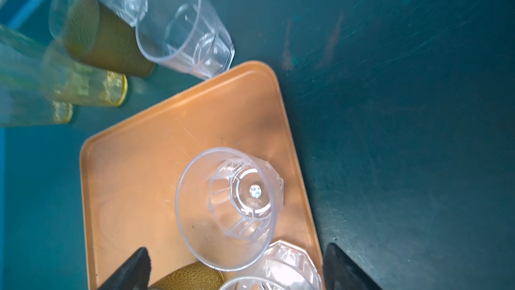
How far away from the fingertips is the orange tray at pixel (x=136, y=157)?
=> 279 millimeters
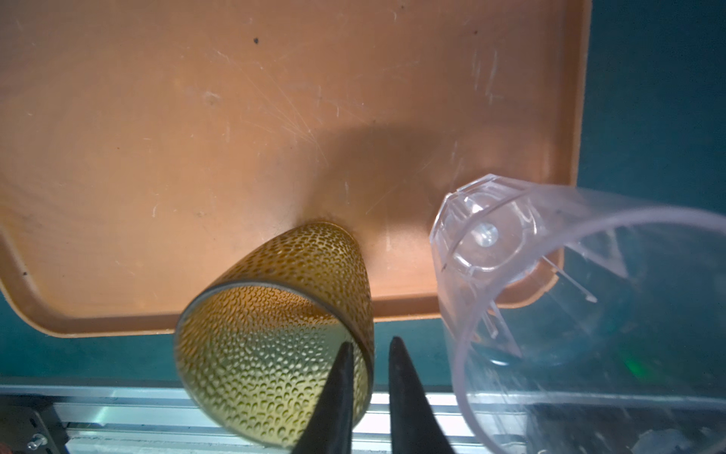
How far away from the fingertips is the orange tray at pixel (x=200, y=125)?
=> 147 millimeters
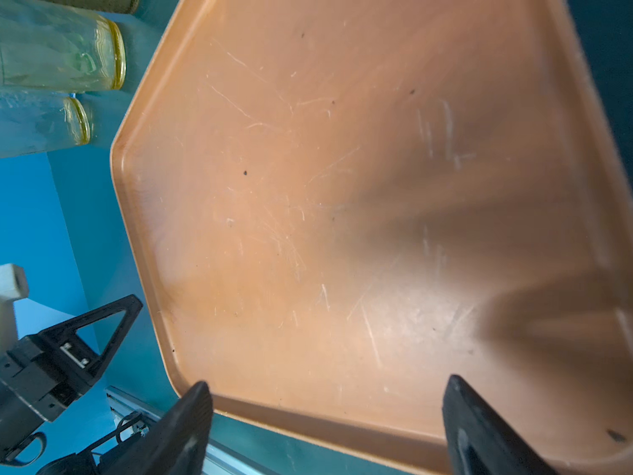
How far away from the fingertips is the orange tray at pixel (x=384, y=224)?
=> 71 millimeters
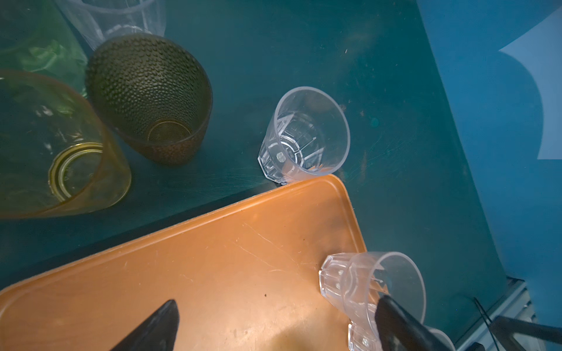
How far away from the fingertips is the orange tray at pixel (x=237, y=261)?
=> 146 millimeters
